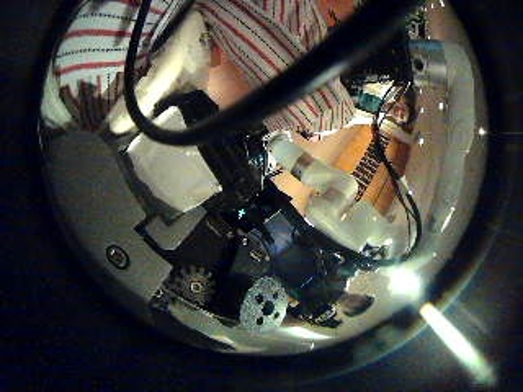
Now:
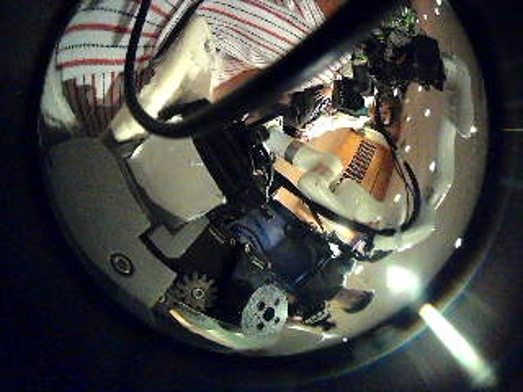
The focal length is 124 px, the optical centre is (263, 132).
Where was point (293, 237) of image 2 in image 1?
[300, 244]
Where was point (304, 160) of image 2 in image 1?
[314, 181]
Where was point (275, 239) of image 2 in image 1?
[282, 245]
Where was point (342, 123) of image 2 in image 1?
[356, 120]
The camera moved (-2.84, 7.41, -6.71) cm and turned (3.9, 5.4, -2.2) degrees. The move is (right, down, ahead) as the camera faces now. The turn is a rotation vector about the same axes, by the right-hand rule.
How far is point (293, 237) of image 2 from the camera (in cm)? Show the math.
Same point in image 1: (300, 244)
Lens distortion: too large to triangulate
Estimated depth ~ 56.2 cm
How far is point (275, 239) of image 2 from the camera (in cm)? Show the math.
Same point in image 1: (282, 245)
Lens distortion: too large to triangulate
Estimated depth ~ 57.7 cm
